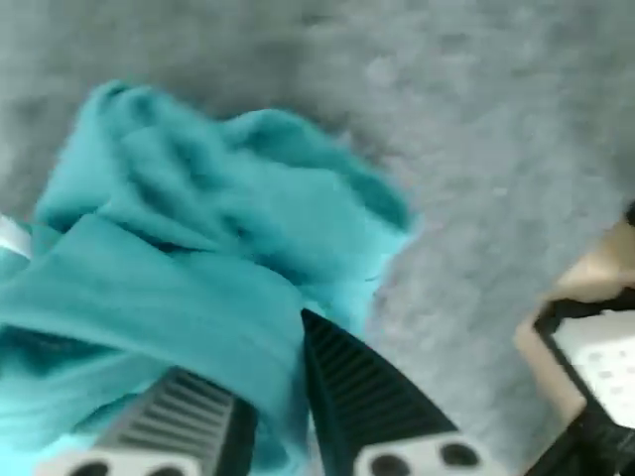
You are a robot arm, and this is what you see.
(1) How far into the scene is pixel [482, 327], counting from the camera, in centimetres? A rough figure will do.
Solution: 18
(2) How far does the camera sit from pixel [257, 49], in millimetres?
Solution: 128
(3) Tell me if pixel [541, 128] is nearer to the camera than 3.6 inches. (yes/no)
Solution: No.
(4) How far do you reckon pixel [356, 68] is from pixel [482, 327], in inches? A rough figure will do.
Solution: 4
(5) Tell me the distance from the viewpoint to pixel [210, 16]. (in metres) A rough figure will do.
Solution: 0.12
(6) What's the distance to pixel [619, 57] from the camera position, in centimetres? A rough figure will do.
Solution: 13
